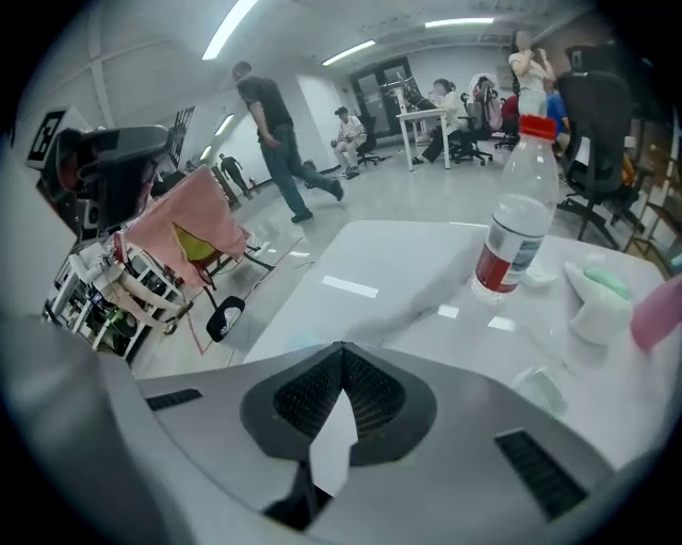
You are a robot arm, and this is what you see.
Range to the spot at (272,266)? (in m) 1.268
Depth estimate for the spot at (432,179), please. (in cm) 156.3
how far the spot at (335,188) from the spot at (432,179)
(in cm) 110.7
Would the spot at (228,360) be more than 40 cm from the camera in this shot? yep
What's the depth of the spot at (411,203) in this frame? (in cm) 130.0
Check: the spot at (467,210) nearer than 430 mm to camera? nope
